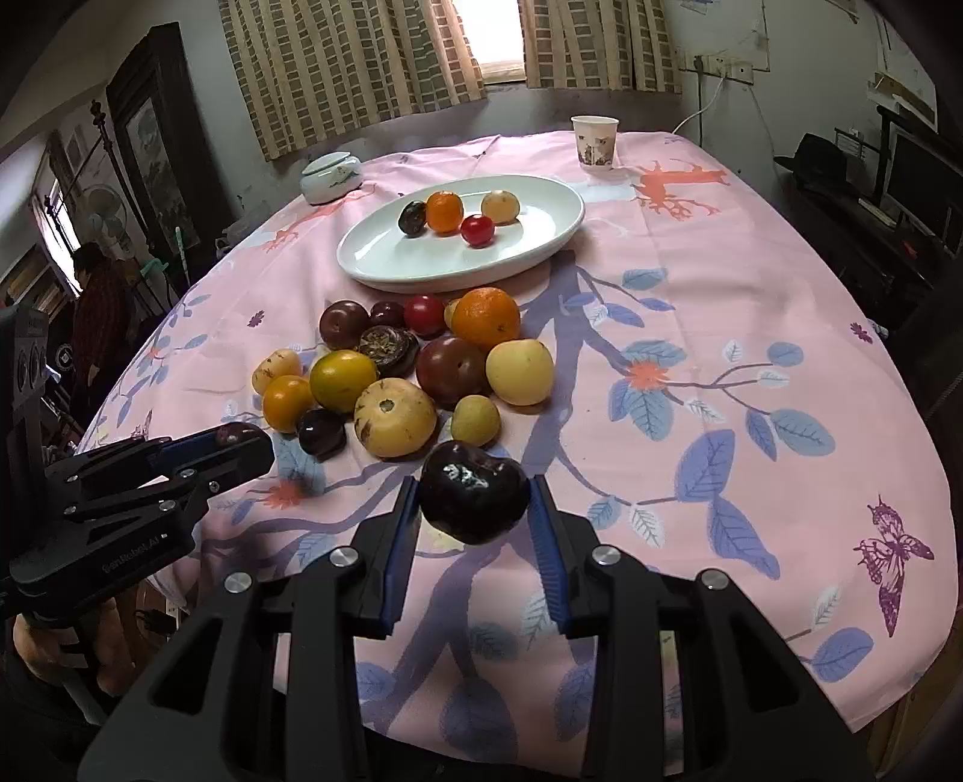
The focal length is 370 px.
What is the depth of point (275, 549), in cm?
15.7
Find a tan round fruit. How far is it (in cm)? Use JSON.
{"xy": [519, 367], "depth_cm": 19.3}
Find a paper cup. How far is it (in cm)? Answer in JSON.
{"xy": [593, 131], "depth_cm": 41.8}
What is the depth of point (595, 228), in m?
0.335
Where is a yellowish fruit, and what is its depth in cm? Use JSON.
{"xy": [342, 373], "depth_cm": 20.4}
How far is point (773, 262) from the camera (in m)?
0.243
